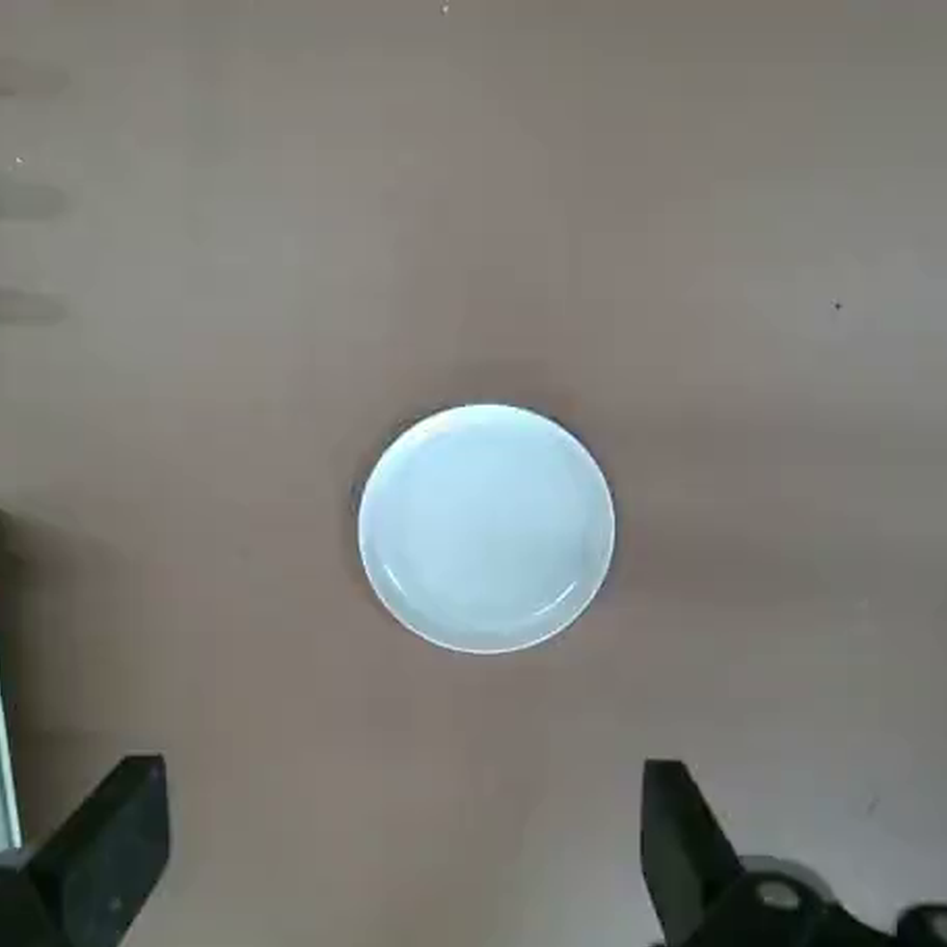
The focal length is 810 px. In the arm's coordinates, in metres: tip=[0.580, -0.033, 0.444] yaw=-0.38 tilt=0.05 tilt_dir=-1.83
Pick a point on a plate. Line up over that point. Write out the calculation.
Plate: pixel (486, 507)
Going straight down, the gripper lands at: (447, 474)
Gap right in the picture ≈ 0.029 m
Gap up in the picture ≈ -0.025 m
Picture right, in the arm's axes = (cos(yaw), sin(yaw)) = (cos(-0.38), sin(-0.38)) = (0.929, -0.371)
Picture up, in the arm's axes = (-sin(yaw), cos(yaw)) = (0.371, 0.929)
Move = gap right · picture right + gap up · picture up = 0.029 · (0.929, -0.371) + (-0.025) · (0.371, 0.929) = (0.018, -0.034) m
Target = tip + move = (0.580, -0.033) + (0.018, -0.034) = (0.598, -0.067) m
Length of the move = √(0.018² + (-0.034)²) = 0.038 m
Already lined up (within 0.02 m)? 0.038 ≥ 0.02, so no
